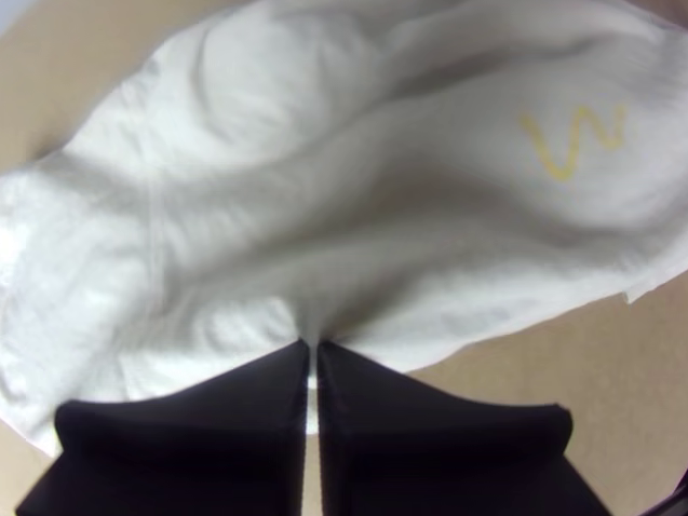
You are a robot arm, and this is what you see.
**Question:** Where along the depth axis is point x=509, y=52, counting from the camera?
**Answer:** 13.7 cm

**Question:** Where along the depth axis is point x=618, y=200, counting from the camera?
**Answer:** 12.9 cm

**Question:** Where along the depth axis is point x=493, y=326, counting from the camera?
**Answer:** 13.3 cm

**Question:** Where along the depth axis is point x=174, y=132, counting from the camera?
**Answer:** 15.2 cm

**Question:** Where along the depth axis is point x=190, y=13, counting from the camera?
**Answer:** 18.6 cm

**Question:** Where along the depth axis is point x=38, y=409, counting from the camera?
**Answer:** 13.7 cm

